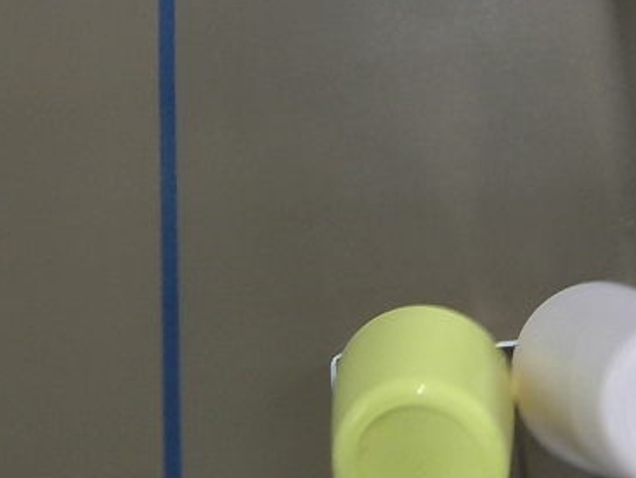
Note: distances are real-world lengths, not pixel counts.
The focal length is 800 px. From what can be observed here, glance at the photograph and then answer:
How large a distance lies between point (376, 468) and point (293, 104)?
23.9 cm

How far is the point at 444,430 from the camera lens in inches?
10.30

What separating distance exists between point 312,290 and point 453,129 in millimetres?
116

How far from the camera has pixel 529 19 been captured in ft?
1.415

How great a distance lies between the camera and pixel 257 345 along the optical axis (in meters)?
0.439

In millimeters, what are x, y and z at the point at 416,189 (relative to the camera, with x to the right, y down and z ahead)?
(54, -27, 433)

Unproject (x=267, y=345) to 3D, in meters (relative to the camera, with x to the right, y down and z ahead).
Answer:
(-0.027, 0.057, 0.438)

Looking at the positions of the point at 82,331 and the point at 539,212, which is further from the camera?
the point at 82,331

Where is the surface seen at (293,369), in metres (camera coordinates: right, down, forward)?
(-0.013, 0.069, 0.434)

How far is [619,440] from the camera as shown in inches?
9.98

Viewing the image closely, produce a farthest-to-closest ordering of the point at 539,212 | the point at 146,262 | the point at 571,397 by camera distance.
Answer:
the point at 146,262 > the point at 539,212 > the point at 571,397

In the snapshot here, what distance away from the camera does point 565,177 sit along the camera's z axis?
0.420m

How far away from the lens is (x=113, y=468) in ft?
1.459

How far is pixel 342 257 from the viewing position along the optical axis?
43.6 cm

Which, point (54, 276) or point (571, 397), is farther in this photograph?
point (54, 276)

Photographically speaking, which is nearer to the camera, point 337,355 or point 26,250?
point 337,355

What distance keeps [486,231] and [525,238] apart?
0.83 inches

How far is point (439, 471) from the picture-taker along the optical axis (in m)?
0.263

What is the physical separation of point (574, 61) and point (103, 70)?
0.270 meters

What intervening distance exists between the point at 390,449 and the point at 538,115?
231mm

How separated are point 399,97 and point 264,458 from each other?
0.676 feet

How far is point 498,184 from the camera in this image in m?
0.426

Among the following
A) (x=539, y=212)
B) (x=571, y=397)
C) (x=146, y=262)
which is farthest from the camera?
(x=146, y=262)
